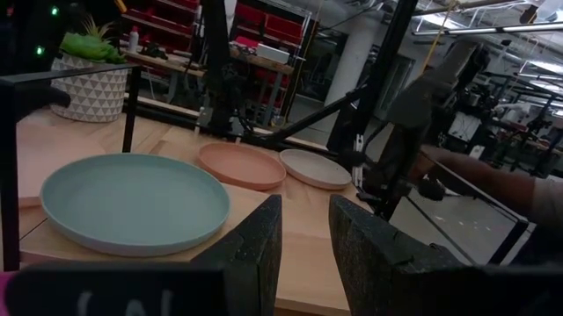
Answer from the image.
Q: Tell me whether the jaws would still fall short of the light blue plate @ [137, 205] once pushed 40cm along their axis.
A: No
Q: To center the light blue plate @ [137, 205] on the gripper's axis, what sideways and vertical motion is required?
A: Left by 18.3cm, then down by 10.8cm
